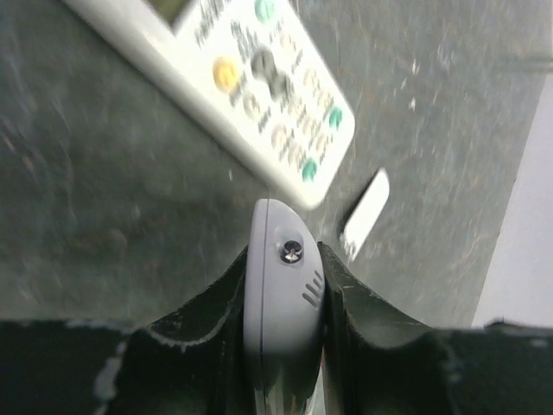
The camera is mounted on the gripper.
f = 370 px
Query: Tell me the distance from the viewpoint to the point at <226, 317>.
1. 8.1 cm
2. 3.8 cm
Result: 1
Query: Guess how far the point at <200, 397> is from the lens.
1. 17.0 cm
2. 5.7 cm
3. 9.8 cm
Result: 2
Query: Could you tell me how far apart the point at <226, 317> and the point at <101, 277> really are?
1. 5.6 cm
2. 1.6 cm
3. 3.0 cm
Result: 1
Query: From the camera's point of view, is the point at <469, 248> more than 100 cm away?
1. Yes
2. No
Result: 2
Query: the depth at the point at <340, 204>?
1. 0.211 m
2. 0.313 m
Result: 1
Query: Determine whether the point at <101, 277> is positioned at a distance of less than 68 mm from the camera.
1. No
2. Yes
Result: 1
